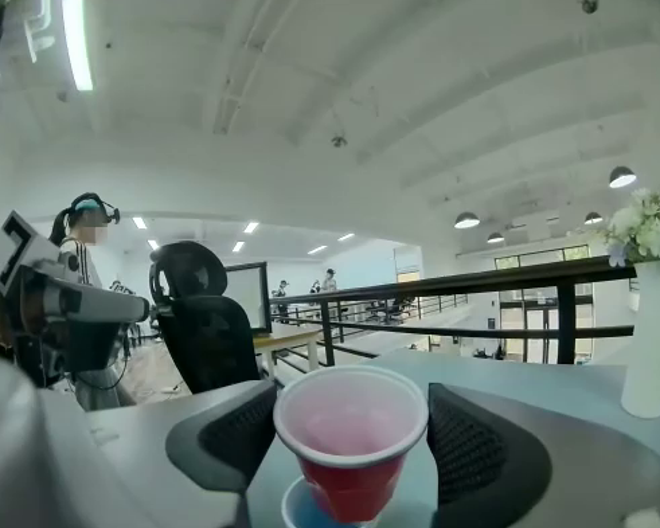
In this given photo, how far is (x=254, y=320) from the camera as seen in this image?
1.237 metres

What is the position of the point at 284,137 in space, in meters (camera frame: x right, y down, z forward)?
(-0.767, -2.068, 3.102)

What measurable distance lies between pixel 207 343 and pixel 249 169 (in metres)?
3.169

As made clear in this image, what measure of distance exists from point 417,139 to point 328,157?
5.522 feet

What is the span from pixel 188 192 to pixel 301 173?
1866 millimetres

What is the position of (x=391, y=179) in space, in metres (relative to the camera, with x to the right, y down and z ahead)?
(1.437, -2.048, 4.605)

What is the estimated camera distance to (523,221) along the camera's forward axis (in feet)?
14.443

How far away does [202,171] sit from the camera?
261.0 cm

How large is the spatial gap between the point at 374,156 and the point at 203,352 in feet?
13.741

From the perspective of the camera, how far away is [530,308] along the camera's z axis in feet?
15.930

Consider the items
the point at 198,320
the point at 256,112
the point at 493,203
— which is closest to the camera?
the point at 198,320

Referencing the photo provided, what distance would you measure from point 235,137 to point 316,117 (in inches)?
48.77

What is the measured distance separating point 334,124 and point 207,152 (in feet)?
6.288

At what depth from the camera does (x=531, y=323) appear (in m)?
4.729

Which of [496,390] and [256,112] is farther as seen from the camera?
[256,112]

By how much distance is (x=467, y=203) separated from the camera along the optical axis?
4.911 m

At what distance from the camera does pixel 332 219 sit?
403.4 centimetres

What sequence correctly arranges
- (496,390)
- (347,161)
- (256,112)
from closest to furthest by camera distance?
(496,390) → (256,112) → (347,161)

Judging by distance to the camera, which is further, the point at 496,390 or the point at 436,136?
the point at 436,136

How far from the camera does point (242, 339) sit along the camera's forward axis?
446mm

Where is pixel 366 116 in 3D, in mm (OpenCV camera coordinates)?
(509, -2291, 2793)

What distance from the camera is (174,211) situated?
241.1cm

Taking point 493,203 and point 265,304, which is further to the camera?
point 493,203
